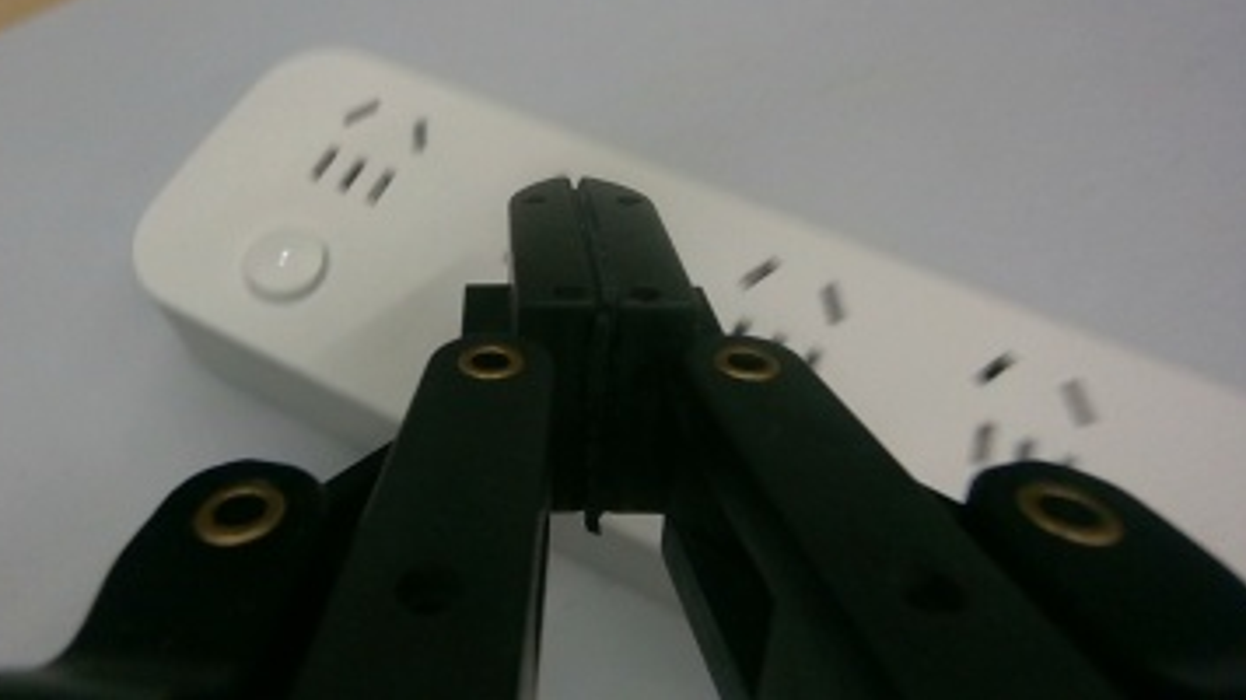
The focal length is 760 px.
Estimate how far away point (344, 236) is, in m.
0.142
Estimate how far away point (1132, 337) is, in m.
0.166
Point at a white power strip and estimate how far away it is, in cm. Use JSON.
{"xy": [323, 229], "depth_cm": 14.2}
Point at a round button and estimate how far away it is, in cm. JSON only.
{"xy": [281, 260], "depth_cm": 13.7}
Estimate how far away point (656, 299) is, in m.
0.084
